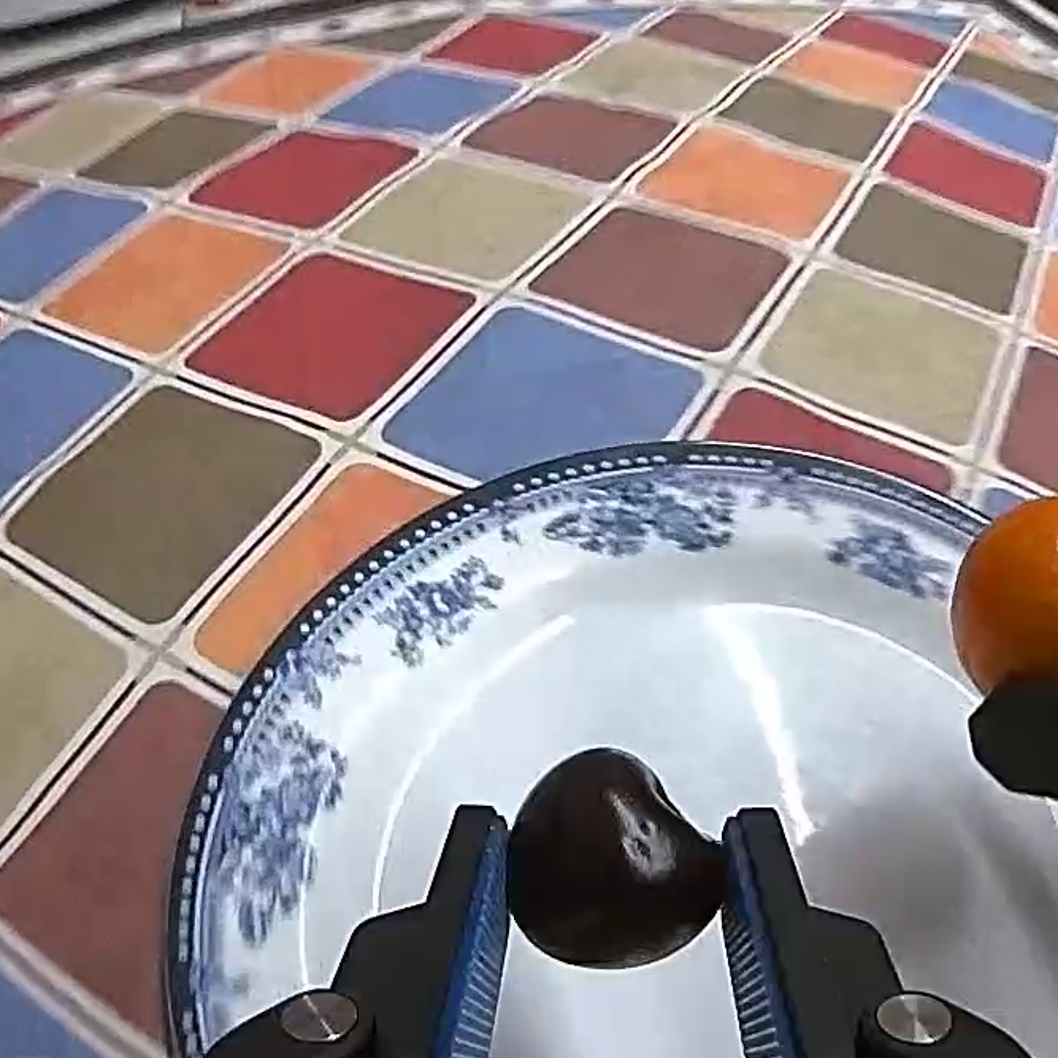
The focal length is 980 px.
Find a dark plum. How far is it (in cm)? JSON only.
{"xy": [611, 874], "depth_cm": 10.8}
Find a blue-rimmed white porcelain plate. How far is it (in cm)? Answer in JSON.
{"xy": [735, 617], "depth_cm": 21.7}
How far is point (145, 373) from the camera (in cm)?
26.4
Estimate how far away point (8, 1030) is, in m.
0.151
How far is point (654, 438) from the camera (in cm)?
25.6
